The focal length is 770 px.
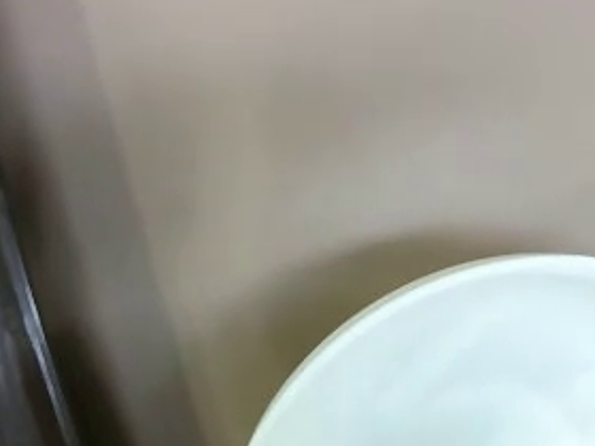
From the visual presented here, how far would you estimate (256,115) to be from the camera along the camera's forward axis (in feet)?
0.538

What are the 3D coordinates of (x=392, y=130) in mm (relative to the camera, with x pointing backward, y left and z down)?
(-167, -21, -20)

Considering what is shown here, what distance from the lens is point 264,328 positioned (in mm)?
167

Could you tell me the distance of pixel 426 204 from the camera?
168 mm

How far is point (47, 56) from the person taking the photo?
159mm

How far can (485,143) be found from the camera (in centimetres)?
16.9

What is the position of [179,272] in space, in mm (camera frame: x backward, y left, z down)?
(-164, 25, 11)

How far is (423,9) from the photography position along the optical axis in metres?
0.166

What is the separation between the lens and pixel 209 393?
166 millimetres

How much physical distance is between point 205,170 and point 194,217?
1.0 centimetres

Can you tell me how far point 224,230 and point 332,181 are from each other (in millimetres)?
26

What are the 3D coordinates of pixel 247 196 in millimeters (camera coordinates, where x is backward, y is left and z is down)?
(-165, 11, -6)

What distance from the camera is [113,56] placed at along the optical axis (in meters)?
0.161

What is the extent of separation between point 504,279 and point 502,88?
0.049 m

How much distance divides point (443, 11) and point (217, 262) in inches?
2.94

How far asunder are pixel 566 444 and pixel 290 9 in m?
0.111

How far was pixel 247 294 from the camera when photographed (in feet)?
0.545
